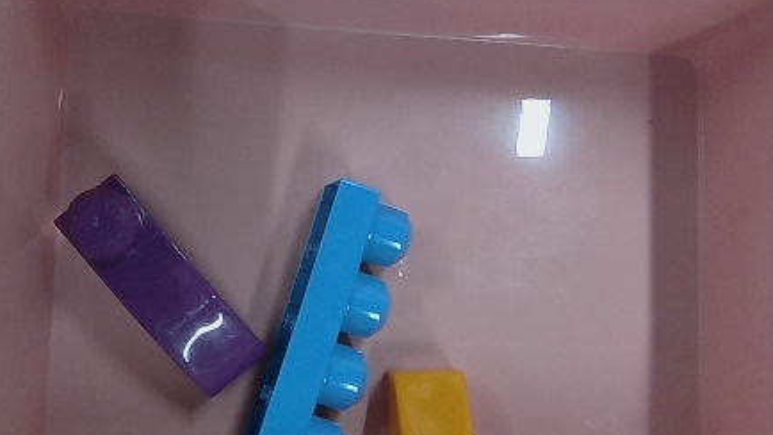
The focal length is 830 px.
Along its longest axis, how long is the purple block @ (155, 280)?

about 3.8 inches

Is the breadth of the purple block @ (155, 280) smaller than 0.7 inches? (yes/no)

no

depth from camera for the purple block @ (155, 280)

about 13.1 inches

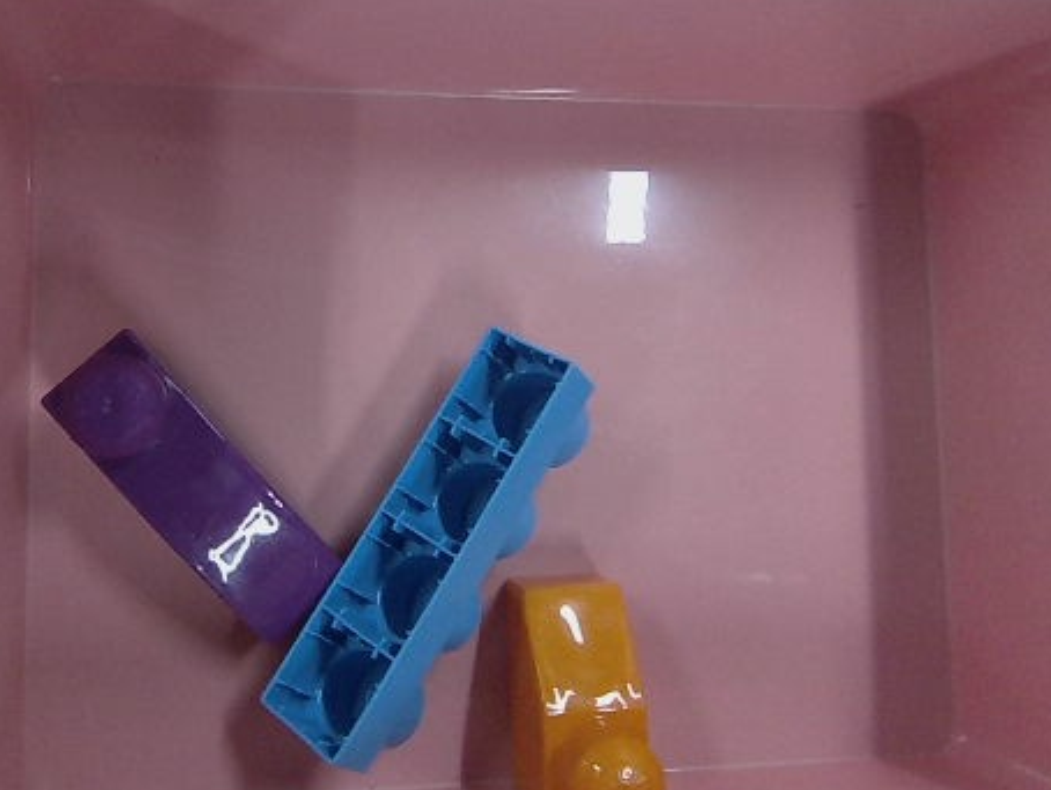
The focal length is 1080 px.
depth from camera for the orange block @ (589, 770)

about 11.6 inches

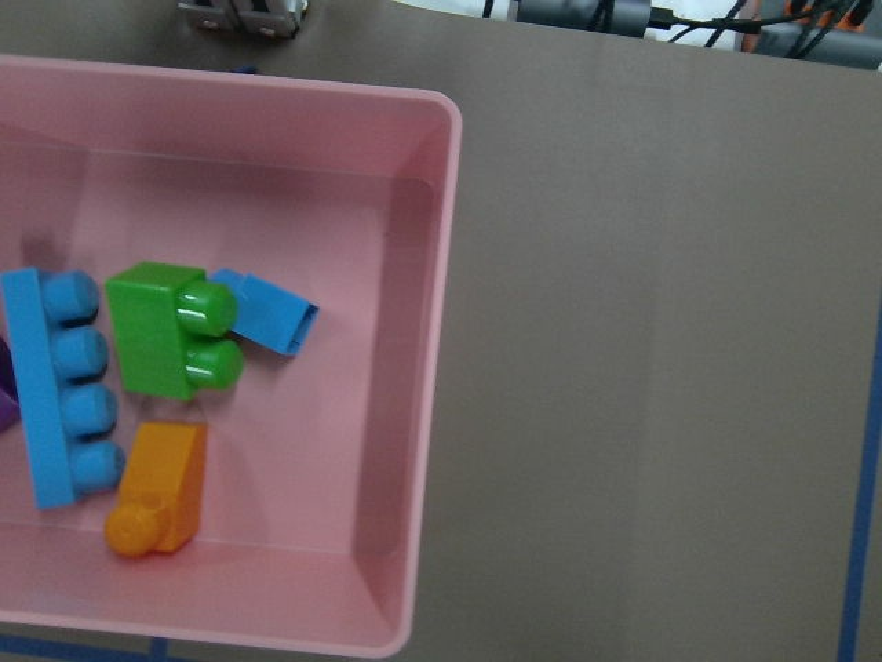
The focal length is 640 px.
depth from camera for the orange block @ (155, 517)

about 12.8 inches

